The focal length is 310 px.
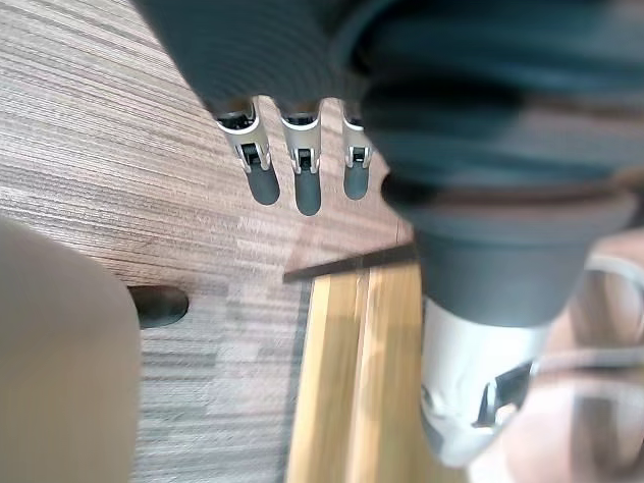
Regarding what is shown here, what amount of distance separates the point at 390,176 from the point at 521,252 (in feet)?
0.098

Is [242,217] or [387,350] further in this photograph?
[242,217]

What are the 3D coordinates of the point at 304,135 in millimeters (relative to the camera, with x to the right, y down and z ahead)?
(-9, -57, 167)

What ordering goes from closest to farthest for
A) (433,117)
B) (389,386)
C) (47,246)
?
(433,117), (47,246), (389,386)

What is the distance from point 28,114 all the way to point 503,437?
68.1 cm

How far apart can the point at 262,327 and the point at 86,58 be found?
521 millimetres

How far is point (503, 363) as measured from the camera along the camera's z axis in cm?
7.1

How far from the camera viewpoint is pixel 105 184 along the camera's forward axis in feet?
1.603

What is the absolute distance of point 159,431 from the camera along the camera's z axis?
18.41 inches

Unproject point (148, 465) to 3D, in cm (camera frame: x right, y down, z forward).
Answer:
(-25.9, 33.4, 45.6)

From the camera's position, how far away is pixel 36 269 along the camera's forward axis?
15.5cm

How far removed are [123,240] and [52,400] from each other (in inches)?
15.99

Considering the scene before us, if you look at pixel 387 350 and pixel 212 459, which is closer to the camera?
pixel 387 350

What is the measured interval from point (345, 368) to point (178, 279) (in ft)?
1.026

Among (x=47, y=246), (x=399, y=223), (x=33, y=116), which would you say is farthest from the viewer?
(x=399, y=223)

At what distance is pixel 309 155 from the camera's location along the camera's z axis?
18.4 cm

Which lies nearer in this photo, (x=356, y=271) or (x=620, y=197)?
(x=620, y=197)

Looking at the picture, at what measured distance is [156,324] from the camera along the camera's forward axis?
1.528 feet

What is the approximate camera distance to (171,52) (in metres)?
0.065

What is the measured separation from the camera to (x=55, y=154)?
0.468 m

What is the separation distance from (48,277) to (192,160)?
0.429m

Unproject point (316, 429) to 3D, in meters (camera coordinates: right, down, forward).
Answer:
(-0.008, 0.296, 0.474)

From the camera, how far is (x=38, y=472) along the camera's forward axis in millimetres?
122
